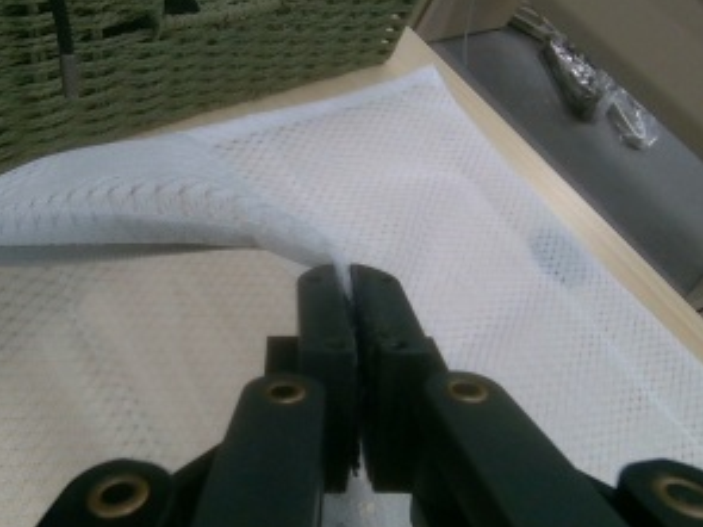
Identify whichever of the spot at (225, 20) and the spot at (29, 416) lies farther from the camera. Use a full sentence.
=> Looking at the spot at (225, 20) and the spot at (29, 416), the one further back is the spot at (225, 20).
At which pixel can you see the basket wall, and how far away, in cm?
=> (86, 94), 25.0 centimetres
Do you think the spot at (384, 75) or the spot at (558, 344) is closer to the camera? Use a full sentence.
=> Of the spot at (384, 75) and the spot at (558, 344), nearest the camera position is the spot at (558, 344).
